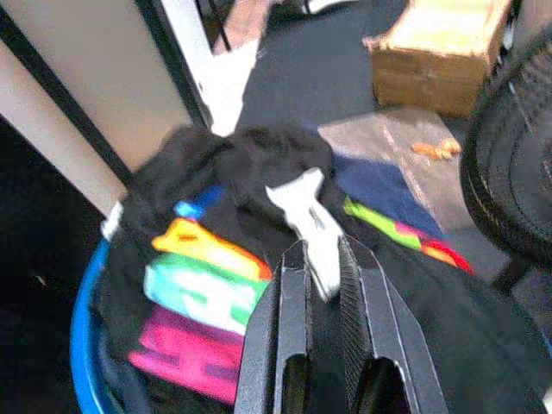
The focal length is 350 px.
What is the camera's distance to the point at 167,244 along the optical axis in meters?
0.254

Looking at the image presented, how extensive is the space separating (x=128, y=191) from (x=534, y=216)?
18.18 inches

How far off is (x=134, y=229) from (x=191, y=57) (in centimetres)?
90.8

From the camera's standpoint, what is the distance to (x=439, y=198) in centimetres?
88.4

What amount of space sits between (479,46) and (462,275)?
885 millimetres

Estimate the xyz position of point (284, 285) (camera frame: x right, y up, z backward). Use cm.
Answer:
(0.1, -1.9, -8.7)

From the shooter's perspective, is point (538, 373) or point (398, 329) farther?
point (538, 373)

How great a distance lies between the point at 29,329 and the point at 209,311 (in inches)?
8.40

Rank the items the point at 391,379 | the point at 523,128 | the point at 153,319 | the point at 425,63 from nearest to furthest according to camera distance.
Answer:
the point at 391,379
the point at 153,319
the point at 523,128
the point at 425,63

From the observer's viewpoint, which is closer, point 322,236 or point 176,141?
point 322,236

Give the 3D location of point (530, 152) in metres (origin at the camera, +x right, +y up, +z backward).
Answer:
(0.268, 0.061, -0.374)

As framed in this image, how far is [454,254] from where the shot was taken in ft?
0.821

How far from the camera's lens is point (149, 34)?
91.1cm

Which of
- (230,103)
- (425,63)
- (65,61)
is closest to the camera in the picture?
(65,61)

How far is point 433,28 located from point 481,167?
0.740 m

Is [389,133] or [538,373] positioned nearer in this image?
[538,373]

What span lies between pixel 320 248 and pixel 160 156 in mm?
217

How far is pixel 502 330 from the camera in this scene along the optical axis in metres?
0.191

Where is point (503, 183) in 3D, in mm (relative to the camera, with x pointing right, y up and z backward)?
(258, 30, -404)

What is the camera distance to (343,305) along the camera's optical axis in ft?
0.312

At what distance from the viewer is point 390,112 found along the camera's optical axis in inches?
42.54

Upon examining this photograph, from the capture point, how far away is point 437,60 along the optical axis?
3.008ft

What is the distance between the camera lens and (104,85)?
0.873 metres
